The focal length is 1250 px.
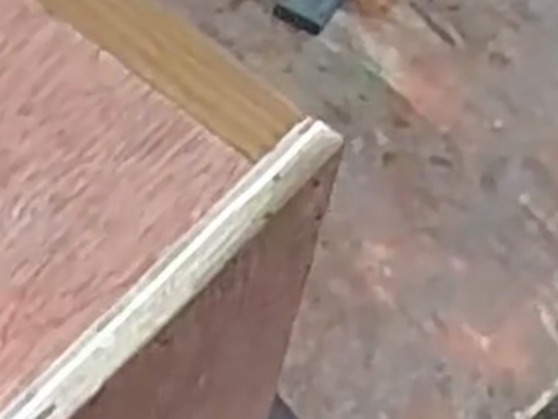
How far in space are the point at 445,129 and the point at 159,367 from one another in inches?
16.39

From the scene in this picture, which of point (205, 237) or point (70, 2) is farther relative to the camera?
point (70, 2)

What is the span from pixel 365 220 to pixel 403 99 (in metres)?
0.080

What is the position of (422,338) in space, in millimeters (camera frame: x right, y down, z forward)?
(72, 65, 639)

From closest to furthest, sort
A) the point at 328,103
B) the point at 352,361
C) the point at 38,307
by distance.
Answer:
the point at 38,307 → the point at 352,361 → the point at 328,103

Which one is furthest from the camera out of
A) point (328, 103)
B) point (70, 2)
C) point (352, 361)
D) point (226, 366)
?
point (328, 103)

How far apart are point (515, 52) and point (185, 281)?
477 mm

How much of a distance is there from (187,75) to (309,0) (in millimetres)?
413

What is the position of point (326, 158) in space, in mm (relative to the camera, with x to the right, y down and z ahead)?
(12, -13, 317)

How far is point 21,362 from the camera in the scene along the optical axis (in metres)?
0.277

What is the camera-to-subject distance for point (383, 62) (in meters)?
0.716

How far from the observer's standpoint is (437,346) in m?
0.637

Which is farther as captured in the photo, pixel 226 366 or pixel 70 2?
pixel 226 366

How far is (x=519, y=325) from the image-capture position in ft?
2.126

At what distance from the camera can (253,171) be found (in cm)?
30.8

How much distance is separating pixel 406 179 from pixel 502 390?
125 millimetres

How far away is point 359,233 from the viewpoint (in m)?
0.663

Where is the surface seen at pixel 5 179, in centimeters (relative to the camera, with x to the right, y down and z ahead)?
(-6.6, -0.7, 30.0)

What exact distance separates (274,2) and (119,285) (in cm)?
45.8

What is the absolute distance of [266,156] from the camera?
31.1cm

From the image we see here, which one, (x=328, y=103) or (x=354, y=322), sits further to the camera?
(x=328, y=103)

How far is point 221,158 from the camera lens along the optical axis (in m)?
0.309

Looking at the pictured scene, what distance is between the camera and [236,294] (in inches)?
12.62
